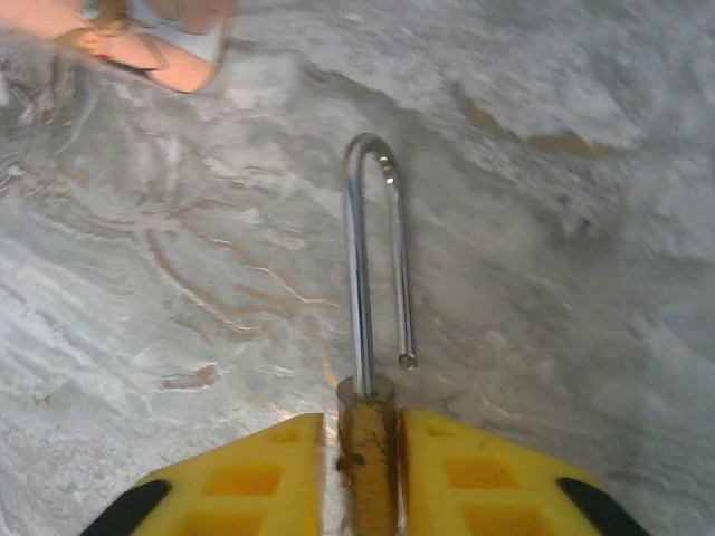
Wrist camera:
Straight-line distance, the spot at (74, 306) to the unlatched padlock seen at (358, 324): 12.0 centimetres.
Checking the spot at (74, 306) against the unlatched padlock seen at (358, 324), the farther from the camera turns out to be the spot at (74, 306).
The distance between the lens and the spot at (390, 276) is 10.8 centimetres.
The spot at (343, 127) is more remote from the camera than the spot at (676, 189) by 2.8 centimetres.
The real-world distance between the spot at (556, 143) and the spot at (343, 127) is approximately 5.1 centimetres.
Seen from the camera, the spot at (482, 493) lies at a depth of 6.0 centimetres.
